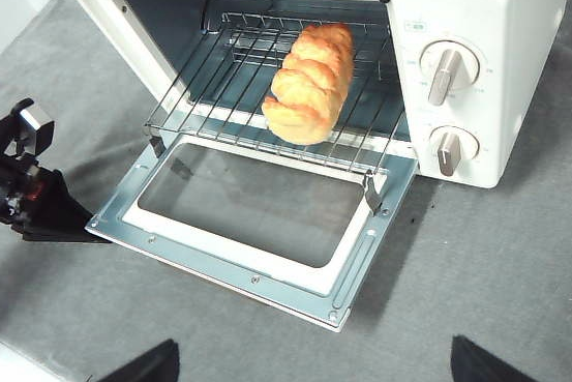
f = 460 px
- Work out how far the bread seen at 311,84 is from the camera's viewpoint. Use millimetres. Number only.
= 360
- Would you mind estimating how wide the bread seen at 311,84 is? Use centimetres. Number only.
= 5.6
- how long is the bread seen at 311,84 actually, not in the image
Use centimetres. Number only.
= 10.4
